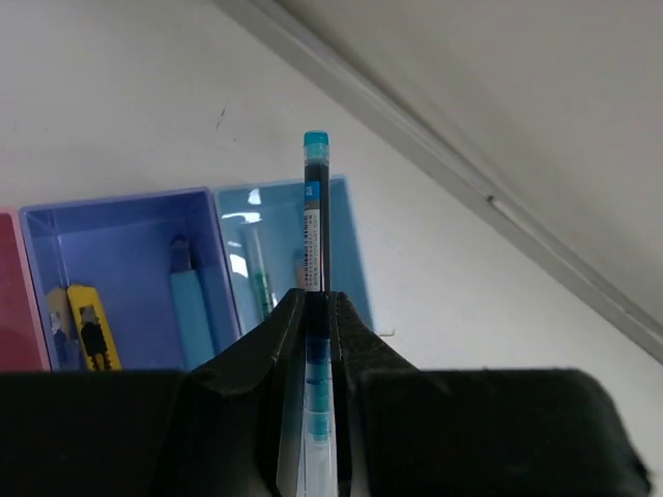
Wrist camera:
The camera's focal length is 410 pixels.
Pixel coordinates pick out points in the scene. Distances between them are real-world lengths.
<question>Please compute the straight-line distance between the spot at pixel x=571, y=147 and the spot at pixel x=597, y=256.</question>
<answer>Around 0.17 m</answer>
<question>Give me the depth of the spot at pixel x=599, y=39.</question>
<answer>Around 0.24 m</answer>
<question>For this image, determine the depth of the spot at pixel x=170, y=42.</question>
<answer>Around 0.26 m</answer>
<question>checking depth order, the spot at pixel x=146, y=355 or the spot at pixel x=597, y=256 nearer the camera?</question>
<answer>The spot at pixel x=146, y=355</answer>
